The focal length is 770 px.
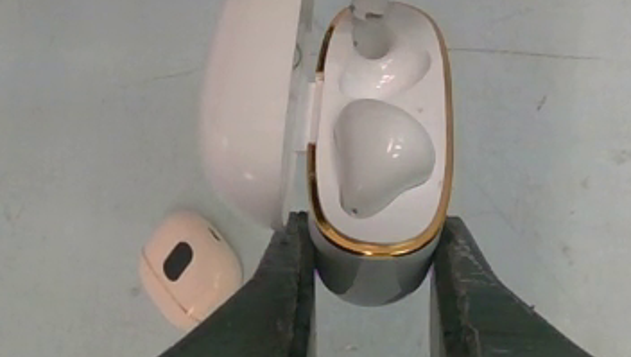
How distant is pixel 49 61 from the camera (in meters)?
0.468

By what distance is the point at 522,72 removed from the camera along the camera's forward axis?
0.972 ft

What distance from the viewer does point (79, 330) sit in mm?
432

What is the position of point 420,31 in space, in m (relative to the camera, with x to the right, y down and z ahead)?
(0.018, -0.026, 0.132)

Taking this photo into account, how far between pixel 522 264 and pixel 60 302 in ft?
0.880

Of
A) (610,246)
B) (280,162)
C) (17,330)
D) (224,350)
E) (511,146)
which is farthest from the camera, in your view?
(17,330)

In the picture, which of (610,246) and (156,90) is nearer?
(610,246)

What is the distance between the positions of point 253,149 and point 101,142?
34.5cm

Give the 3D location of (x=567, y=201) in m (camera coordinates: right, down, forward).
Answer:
(0.095, 0.009, 0.282)

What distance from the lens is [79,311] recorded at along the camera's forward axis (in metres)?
0.434

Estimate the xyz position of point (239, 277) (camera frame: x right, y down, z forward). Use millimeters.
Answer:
(-34, 45, 362)

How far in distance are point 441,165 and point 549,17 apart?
0.198 metres

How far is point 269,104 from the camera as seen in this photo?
108 mm

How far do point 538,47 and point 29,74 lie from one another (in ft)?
1.042

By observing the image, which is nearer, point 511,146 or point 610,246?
point 610,246

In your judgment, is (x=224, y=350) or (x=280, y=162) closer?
(x=224, y=350)

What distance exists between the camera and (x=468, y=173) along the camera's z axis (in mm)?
307

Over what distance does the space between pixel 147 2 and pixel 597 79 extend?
0.250 metres

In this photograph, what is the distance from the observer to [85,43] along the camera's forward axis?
451mm

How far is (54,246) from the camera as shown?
17.72 inches

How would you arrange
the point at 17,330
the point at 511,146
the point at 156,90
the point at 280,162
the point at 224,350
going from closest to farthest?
the point at 224,350 < the point at 280,162 < the point at 511,146 < the point at 156,90 < the point at 17,330

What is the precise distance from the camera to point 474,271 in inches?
4.26

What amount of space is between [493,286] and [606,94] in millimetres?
198
